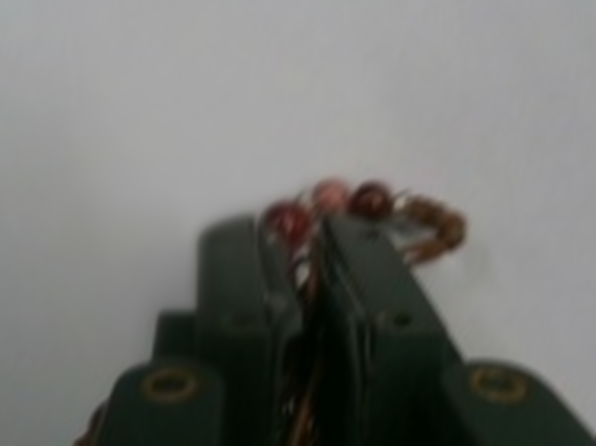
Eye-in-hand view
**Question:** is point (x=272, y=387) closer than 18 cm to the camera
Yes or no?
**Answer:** yes

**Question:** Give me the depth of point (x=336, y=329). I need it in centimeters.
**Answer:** 8.7

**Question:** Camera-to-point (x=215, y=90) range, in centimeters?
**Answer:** 15.2

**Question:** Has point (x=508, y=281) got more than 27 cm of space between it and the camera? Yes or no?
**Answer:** no

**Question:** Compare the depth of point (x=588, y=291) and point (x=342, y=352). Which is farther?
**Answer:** point (x=588, y=291)

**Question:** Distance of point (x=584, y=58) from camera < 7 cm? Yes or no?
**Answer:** no

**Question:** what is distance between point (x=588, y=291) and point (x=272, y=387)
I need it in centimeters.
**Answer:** 8.3

